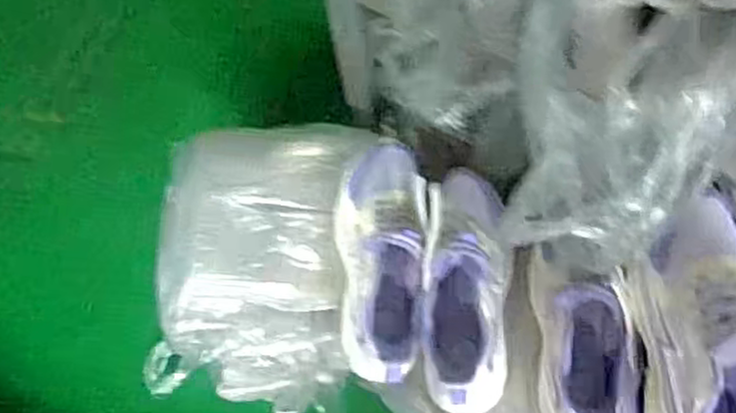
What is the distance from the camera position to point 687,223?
2.069 feet

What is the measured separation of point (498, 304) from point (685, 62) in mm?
339

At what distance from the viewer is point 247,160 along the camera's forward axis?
0.93m

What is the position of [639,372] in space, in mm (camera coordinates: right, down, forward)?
(277, 167, 710)

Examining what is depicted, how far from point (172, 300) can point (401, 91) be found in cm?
37.7

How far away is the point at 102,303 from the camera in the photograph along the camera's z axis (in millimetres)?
1779

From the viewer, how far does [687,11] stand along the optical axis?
1.797ft

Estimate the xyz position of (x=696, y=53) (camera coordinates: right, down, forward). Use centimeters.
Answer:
(26.4, -12.3, 55.1)

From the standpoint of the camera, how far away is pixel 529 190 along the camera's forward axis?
558mm

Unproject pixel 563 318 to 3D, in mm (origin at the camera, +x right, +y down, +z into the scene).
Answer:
(208, 117, 743)

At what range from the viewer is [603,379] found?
780 mm

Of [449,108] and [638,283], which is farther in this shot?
[449,108]

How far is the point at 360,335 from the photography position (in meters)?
0.79

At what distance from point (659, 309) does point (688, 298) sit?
3.0 cm

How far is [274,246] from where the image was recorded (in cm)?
87.5

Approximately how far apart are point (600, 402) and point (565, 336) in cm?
9.5

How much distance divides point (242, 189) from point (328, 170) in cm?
10.6

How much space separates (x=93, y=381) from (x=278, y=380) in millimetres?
919

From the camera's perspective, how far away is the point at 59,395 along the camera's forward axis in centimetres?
171.0
